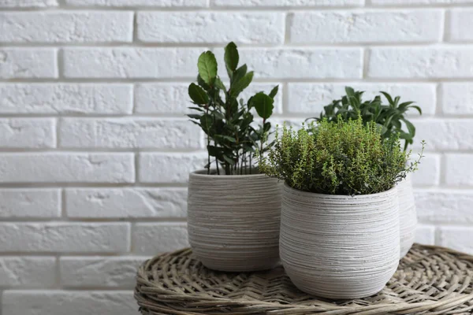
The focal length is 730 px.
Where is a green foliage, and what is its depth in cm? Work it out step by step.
Position in the image: (337, 158)
Edge pixels: (263, 158), (418, 161)
Size in the image = √((418 − 263)² + (161 − 158)²) = 155 px
True size ≈ 17.6 cm
Distance = focal length × true size ÷ size in the image = 730 × 17.6 ÷ 155 = 82.9 cm
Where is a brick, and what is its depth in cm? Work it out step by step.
Position in the image: (366, 27)
Edge pixels: (290, 28), (441, 25)
Size in the image = √((441 − 290)² + (28 − 25)²) = 151 px
True size ≈ 23.8 cm
Distance = focal length × true size ÷ size in the image = 730 × 23.8 ÷ 151 = 115.1 cm
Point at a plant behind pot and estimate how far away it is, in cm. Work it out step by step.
Position in the image: (235, 173)
Edge pixels: (225, 47), (238, 271)
Size in the image = √((238 − 225)² + (271 − 47)²) = 224 px
True size ≈ 28.6 cm
Distance = focal length × true size ÷ size in the image = 730 × 28.6 ÷ 224 = 93.2 cm
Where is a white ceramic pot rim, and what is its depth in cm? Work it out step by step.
Position in the image: (338, 195)
Edge pixels: (284, 187), (393, 192)
Size in the image = √((393 − 284)² + (192 − 187)²) = 109 px
True size ≈ 12.4 cm
Distance = focal length × true size ÷ size in the image = 730 × 12.4 ÷ 109 = 83.0 cm
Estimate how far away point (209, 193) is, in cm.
92.4
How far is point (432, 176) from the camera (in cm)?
116.5
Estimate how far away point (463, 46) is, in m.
1.147
